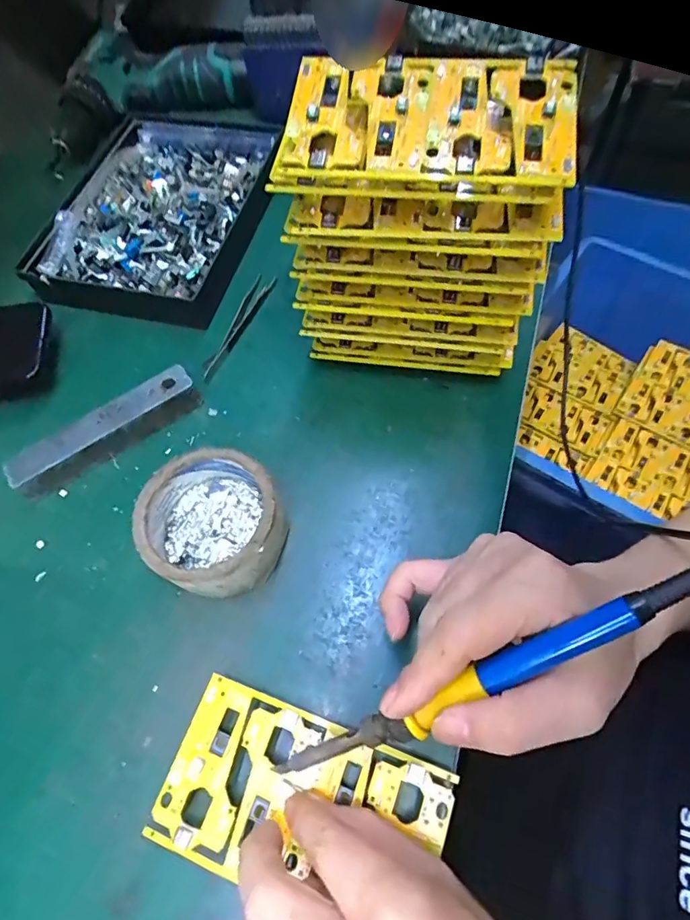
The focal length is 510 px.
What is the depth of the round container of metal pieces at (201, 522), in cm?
32.2
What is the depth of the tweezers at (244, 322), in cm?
42.3
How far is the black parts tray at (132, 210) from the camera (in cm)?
47.1
